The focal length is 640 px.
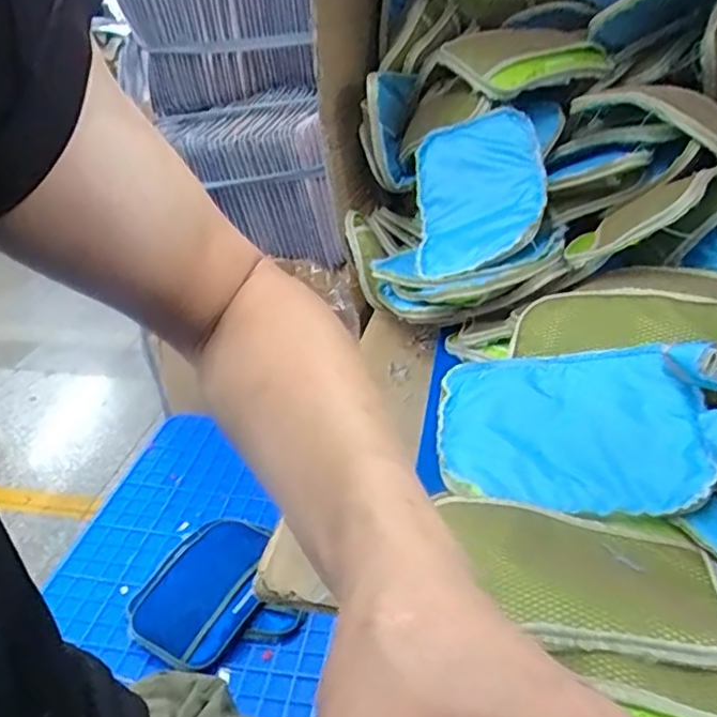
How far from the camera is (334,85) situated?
694 millimetres

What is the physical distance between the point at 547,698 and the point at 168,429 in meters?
1.041

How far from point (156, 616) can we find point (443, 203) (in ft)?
1.938

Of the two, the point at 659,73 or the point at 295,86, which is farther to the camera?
the point at 295,86

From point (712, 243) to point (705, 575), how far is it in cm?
39.8

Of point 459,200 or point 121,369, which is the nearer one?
point 459,200

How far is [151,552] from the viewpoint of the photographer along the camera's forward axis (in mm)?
883

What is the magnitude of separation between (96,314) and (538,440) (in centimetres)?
178.7

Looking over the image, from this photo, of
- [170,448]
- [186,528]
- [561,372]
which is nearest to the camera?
[561,372]

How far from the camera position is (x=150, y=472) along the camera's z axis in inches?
40.35

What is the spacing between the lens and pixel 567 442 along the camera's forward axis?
1.520 ft

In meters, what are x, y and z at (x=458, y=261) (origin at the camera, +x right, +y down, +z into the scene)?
(0.104, -0.100, 0.662)

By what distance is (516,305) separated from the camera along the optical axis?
0.595m

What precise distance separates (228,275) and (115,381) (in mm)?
1678

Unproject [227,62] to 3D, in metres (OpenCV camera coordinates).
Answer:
(-0.225, -0.507, 1.102)

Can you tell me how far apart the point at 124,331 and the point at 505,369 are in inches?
64.77

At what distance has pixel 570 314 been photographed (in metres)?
0.552

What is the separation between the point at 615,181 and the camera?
0.638 m

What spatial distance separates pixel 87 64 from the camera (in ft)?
0.850

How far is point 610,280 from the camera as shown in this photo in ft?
1.798

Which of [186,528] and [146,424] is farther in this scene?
[146,424]

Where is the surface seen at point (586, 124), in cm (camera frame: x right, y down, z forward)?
(26.1, -26.7, 73.0)

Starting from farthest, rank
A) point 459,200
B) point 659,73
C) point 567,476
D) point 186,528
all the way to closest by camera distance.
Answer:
point 186,528 → point 659,73 → point 459,200 → point 567,476
